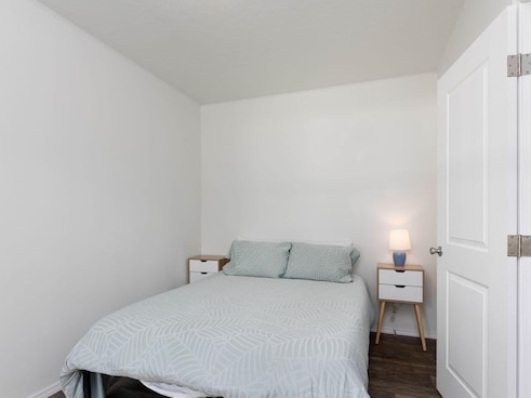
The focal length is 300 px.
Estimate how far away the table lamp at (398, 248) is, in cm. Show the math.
Edges: (400, 228), (400, 267)
Physical size ≈ 36.2 cm
Size in pixels = 267 - 228 = 39 px
Distance = focal length * physical size / size in pixels = 300 * 36.2 / 39 = 278.5 cm
